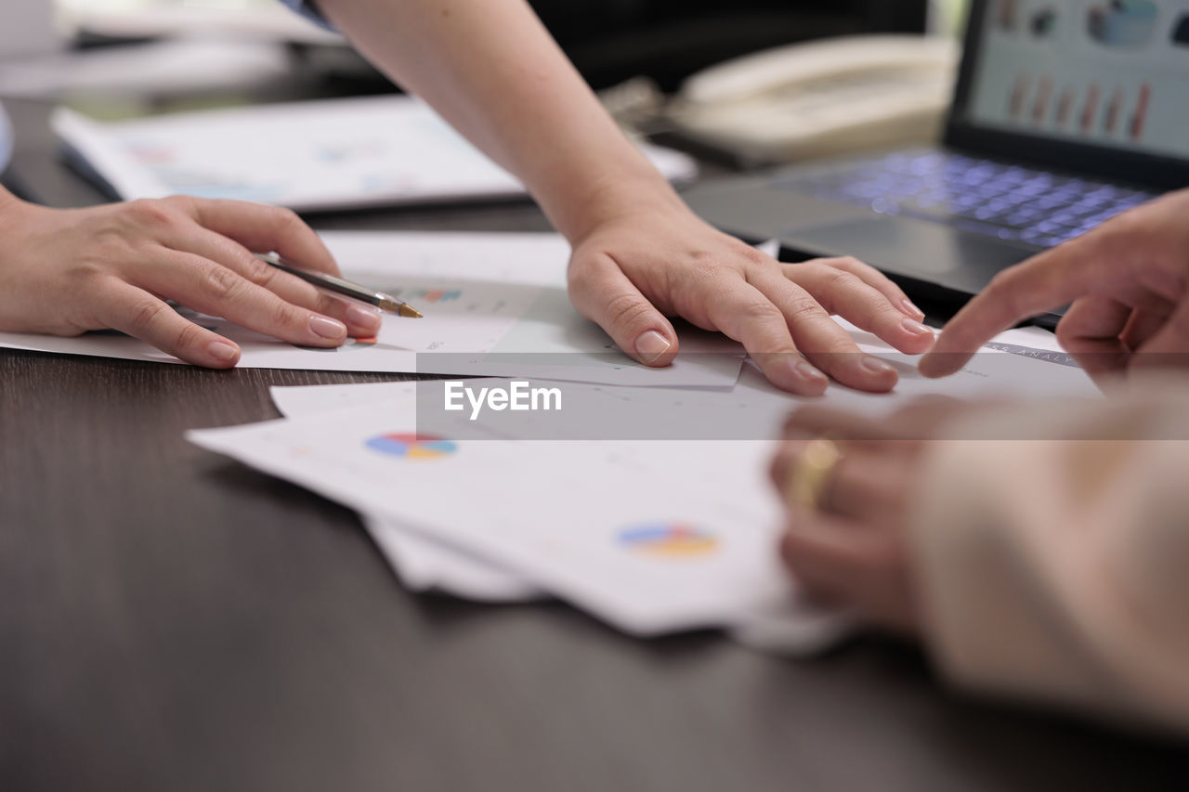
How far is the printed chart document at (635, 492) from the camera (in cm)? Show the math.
Edge pixels: (201, 446), (1080, 372)
Physical span across the view ~ 30.8 cm
Span in pixels = sqrt((1080 - 201)**2 + (446 - 372)**2) = 882 px
Focal length ~ 2650 px
Distance = focal length * physical span / span in pixels = 2650 * 30.8 / 882 = 92.5 cm
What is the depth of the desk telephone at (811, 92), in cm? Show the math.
Edge pixels: (665, 116), (954, 70)
Physical span across the view ~ 18.3 cm
Span in pixels = sqrt((954 - 665)**2 + (116 - 70)**2) = 293 px
Distance = focal length * physical span / span in pixels = 2650 * 18.3 / 293 = 165.5 cm
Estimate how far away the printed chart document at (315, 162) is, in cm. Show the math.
Edge pixels: (54, 113), (521, 194)
Physical span across the view ~ 24.4 cm
Span in pixels = sqrt((521 - 54)**2 + (194 - 113)**2) = 474 px
Distance = focal length * physical span / span in pixels = 2650 * 24.4 / 474 = 136.4 cm
